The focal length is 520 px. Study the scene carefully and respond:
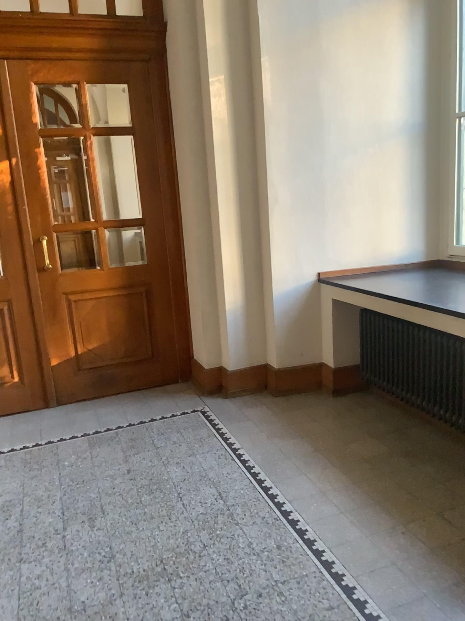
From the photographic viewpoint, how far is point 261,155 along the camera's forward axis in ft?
12.4

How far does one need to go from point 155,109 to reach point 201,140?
0.54 metres

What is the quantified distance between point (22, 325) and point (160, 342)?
111cm

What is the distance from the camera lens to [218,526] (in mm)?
2490

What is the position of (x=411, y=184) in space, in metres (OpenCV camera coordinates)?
(1.40, -0.93, 4.02)

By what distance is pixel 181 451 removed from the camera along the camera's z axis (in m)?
3.28

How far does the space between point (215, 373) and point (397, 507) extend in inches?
76.1

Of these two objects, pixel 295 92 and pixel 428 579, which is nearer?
pixel 428 579

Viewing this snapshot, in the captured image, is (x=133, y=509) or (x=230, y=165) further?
(x=230, y=165)

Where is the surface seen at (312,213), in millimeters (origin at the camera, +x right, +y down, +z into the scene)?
(611, -679, 3900)

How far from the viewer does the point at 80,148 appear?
392 cm

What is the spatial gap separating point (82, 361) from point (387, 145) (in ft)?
9.67

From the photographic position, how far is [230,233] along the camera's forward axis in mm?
3955

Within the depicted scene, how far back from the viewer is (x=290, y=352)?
13.5 feet

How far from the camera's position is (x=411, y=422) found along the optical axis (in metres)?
3.42

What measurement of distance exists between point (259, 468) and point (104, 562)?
40.7 inches

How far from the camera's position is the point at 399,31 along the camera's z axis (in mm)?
3770

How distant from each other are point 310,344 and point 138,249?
5.24 ft

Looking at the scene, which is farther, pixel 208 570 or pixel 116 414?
pixel 116 414

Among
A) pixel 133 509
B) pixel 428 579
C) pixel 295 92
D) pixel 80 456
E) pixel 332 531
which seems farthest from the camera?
pixel 295 92

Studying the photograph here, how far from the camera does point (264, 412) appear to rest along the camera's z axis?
3.78 metres

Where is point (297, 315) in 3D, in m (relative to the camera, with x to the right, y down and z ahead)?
(0.52, 0.09, 4.04)

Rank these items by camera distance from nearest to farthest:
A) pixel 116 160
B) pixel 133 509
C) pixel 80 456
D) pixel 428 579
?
1. pixel 428 579
2. pixel 133 509
3. pixel 80 456
4. pixel 116 160
